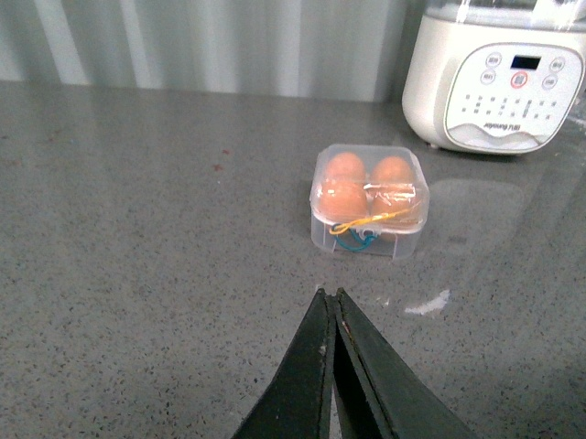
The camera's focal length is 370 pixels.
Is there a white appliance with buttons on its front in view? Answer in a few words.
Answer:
Yes, there is.
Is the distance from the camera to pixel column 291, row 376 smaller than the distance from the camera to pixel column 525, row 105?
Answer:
Yes.
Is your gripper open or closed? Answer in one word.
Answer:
Closed
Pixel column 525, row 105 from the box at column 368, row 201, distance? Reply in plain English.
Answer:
Around 12.0 in, point to point.
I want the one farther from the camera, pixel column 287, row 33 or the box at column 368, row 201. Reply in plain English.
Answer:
Pixel column 287, row 33, it's more distant.
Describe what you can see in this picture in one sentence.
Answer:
A clear plastic container of orange-brown eggs sits on a dark speckled countertop, with a white appliance behind it and the dark tips of your gripper in the foreground.
